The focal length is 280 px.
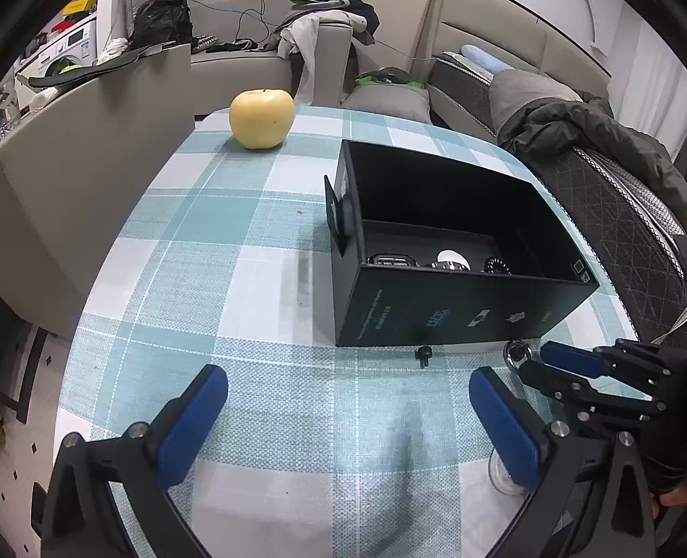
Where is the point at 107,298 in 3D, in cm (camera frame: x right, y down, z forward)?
(-17.0, 1.2, 15.0)

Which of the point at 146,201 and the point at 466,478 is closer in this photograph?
the point at 466,478

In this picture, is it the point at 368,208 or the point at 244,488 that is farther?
the point at 368,208

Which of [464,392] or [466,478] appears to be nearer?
[466,478]

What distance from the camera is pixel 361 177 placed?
0.653 feet

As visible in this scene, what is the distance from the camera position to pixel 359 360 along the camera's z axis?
0.518ft

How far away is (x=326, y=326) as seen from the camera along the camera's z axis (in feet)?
0.555

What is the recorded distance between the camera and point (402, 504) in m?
0.108

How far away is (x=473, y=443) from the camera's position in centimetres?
13.3

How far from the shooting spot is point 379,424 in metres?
0.136

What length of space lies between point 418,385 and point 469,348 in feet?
0.160

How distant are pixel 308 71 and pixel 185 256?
1.138 m

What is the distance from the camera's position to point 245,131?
25.8 cm

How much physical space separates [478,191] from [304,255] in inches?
6.00

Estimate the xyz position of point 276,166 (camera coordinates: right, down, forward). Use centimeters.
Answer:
(-7.0, -11.8, 27.4)

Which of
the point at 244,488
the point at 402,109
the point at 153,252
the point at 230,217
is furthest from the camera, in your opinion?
the point at 402,109

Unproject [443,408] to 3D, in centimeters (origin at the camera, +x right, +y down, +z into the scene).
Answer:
(5.8, 7.5, 14.5)

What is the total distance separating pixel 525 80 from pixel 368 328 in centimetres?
106.7

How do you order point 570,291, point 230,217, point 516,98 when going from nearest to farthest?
1. point 570,291
2. point 230,217
3. point 516,98

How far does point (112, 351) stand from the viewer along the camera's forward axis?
13.0cm

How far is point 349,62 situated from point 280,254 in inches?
72.57

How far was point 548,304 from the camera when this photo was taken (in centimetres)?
14.3

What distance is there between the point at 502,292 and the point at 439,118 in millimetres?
1527
